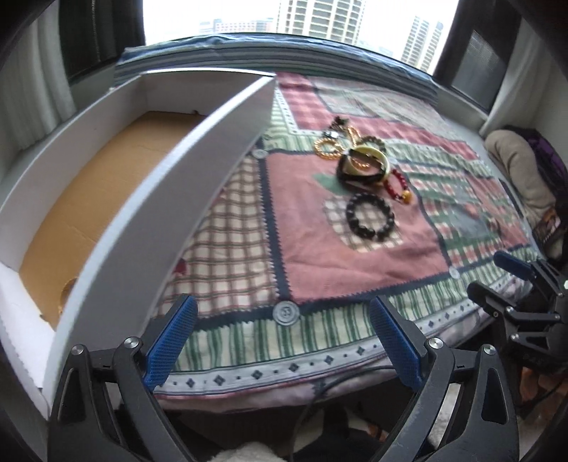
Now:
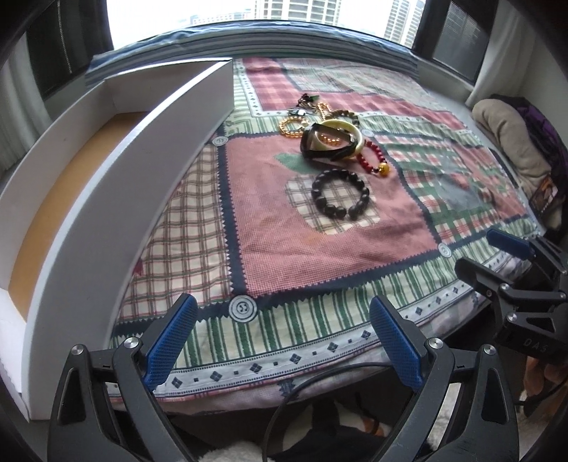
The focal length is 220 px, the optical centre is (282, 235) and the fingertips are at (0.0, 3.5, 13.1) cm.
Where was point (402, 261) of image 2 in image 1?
[419, 280]
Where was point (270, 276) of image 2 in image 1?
[312, 285]
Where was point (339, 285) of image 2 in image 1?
[369, 297]
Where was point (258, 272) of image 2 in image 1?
[301, 281]
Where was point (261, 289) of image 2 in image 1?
[304, 296]
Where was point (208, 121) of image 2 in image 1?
[249, 133]
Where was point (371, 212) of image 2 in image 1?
[395, 235]
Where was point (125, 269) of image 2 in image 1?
[165, 268]
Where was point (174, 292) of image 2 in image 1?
[219, 294]
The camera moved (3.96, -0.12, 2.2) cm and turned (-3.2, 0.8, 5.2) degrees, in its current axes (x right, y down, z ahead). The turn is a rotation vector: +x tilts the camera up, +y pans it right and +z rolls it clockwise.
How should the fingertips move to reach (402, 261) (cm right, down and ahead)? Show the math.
Same point in image 1: (419, 280)
Lens distortion: too large to triangulate
Estimated depth ≈ 21.4 cm
Right of the camera ≈ 13.2 cm
Down from the camera ≈ 2.8 cm
From the fingertips = (right, down, depth) - fingertips = (13.2, 2.8, 21.4) - (0.0, 3.5, 13.1) = (13.2, -0.7, 8.3) cm
Would the fingertips close on that exact spot? no
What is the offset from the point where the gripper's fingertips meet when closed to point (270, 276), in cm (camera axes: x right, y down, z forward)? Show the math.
Same point in image 1: (312, 285)
Lens distortion: small
Corrected for the turn = (312, 285) rotated by (3.2, -0.8, -5.2) degrees = (312, 269)
Parallax in x = 312 - 270 = 42 px
Pixels from centre = 312 - 282 = 30 px
Depth = (focal length · move right - pixels from centre · move ahead) / parallax = (220 · 3.96 - 30 · 2.2) / 42 = (871.2 - 66) / 42 = 805.2 / 42 = 19.2 cm
Right of the camera = (x - centre x) · depth / focal length = (270 - 282) · 19.2 / 220 = -1.0 cm
Down from the camera = (y - centre y) · depth / focal length = (276 - 235) · 19.2 / 220 = 3.6 cm
From the fingertips = (right, down, depth) - fingertips = (-1.0, 3.6, 19.2) - (0.0, 3.5, 13.1) = (-1.0, 0.1, 6.1) cm
Would the fingertips close on that exact spot? no
